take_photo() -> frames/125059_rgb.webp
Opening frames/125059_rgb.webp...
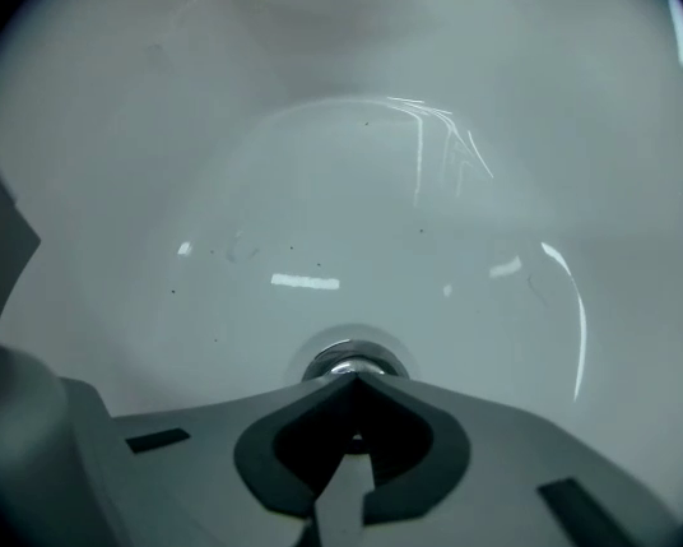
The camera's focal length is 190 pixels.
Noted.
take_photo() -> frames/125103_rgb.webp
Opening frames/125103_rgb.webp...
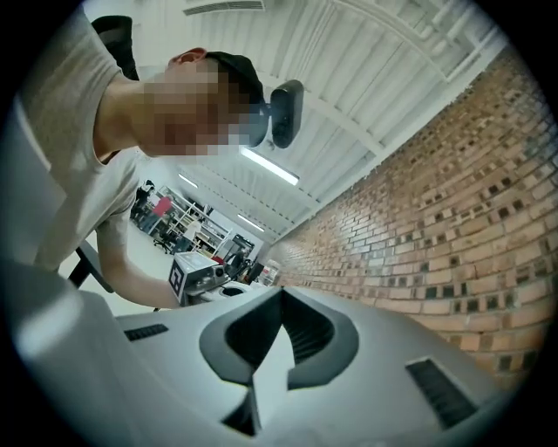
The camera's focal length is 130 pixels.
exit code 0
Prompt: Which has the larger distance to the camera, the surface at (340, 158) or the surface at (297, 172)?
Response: The surface at (297, 172) sits farther back.

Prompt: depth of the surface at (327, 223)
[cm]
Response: 171.9cm from the camera.

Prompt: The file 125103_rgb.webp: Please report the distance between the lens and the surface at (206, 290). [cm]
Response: 18.0cm, roughly.

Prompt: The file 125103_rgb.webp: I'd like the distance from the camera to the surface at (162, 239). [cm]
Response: 334.0cm, roughly.

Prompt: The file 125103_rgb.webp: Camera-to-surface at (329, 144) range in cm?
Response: The depth is 177.5cm.

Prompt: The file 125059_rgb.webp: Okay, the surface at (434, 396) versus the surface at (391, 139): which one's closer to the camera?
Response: The surface at (434, 396) is nearer.

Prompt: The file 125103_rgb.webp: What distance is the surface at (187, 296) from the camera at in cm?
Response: Depth: 16.3cm.

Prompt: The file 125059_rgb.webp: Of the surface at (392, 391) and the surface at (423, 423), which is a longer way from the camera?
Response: The surface at (392, 391) lies farther out.

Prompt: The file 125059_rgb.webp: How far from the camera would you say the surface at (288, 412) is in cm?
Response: I'd estimate 6.3cm.

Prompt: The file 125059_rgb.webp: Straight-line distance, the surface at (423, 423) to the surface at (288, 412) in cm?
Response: Close to 5.1cm.

